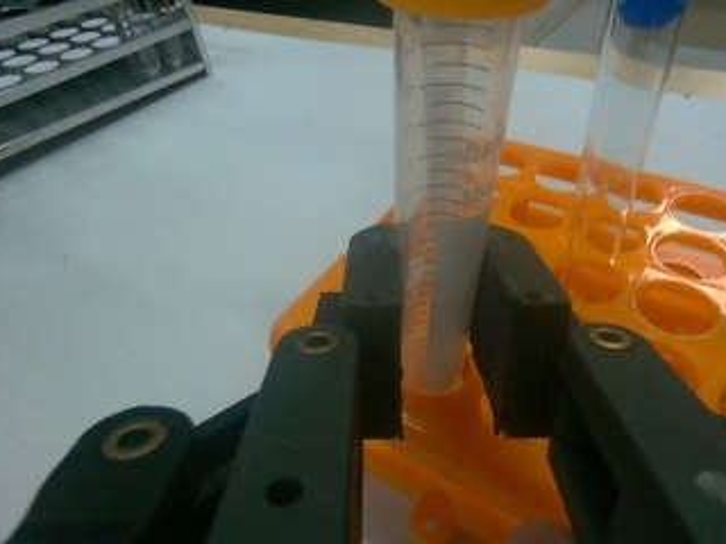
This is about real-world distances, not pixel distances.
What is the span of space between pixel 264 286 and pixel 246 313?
0.052 feet

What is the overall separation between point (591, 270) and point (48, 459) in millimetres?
177

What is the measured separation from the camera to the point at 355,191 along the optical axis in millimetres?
257

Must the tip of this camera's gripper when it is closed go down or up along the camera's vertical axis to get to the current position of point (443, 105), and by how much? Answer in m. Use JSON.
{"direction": "up", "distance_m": 0.026}

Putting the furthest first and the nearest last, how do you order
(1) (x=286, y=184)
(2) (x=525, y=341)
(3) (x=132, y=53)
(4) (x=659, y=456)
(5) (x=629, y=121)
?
(3) (x=132, y=53)
(1) (x=286, y=184)
(5) (x=629, y=121)
(2) (x=525, y=341)
(4) (x=659, y=456)

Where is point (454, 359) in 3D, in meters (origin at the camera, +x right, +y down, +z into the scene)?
(0.017, 0.016, 0.091)

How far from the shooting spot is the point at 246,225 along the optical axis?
0.804 ft

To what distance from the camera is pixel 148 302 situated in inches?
8.38

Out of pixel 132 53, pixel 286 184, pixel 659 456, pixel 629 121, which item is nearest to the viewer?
pixel 659 456

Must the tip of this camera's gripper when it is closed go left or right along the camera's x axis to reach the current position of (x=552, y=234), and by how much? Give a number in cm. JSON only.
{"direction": "right", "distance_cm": 3.9}

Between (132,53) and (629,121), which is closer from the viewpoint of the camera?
(629,121)

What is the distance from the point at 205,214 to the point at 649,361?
0.229 m

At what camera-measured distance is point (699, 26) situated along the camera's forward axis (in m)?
1.182

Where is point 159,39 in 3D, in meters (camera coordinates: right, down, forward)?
(-0.140, -0.161, 0.350)

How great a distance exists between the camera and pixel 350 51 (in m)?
0.406

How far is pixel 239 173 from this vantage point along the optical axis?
281mm

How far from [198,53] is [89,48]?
7.6 centimetres

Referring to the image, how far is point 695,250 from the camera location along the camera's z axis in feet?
0.441

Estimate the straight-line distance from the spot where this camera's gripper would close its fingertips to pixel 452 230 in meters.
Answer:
0.044

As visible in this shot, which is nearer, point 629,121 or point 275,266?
point 629,121

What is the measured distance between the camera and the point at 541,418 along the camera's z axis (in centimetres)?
7.8

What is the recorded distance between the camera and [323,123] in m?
0.315

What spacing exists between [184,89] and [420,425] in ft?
1.161

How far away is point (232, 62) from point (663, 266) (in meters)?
0.375

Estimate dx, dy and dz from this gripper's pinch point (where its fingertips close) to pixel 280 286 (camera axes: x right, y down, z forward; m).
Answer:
(-0.052, 0.000, 0.100)

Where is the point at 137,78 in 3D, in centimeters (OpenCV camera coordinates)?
(-15.6, -13.5, 35.2)

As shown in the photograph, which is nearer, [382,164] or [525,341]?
[525,341]
